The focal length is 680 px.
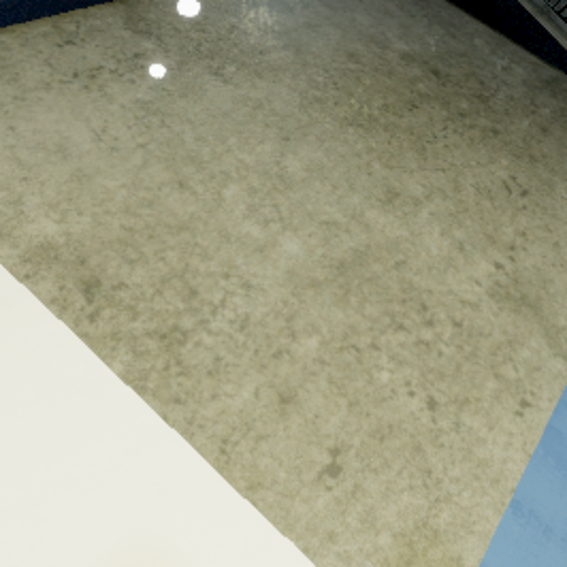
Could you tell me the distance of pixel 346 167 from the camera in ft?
16.3

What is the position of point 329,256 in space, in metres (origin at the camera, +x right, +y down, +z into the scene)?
(0.30, -0.19, 4.38)

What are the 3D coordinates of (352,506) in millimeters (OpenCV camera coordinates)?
(347, 1000, 3443)

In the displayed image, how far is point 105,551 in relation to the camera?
295 cm

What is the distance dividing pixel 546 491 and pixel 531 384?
640 mm

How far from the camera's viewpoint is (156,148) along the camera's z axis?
15.0 ft

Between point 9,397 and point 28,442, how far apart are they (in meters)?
0.23

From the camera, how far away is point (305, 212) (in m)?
4.57

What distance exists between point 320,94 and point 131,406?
3145 mm

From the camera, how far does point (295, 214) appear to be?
4534 millimetres

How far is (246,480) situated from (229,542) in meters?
0.36

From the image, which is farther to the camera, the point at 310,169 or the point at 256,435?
the point at 310,169

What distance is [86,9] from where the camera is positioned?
5344mm

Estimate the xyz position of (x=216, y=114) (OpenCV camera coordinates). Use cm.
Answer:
(-49, -126, 496)

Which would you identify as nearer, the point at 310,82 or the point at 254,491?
the point at 254,491

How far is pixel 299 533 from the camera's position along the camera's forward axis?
3310mm

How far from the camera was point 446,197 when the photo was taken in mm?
5075

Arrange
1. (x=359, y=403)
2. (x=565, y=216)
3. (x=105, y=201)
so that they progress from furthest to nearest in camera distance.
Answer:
(x=565, y=216), (x=105, y=201), (x=359, y=403)

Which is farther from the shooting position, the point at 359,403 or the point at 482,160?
the point at 482,160

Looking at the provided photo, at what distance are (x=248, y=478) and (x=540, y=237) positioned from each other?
295cm

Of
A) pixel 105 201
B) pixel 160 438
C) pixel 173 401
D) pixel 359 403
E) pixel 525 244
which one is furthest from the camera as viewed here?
pixel 525 244

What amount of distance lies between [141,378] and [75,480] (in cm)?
60

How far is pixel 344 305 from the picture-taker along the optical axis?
13.7 feet
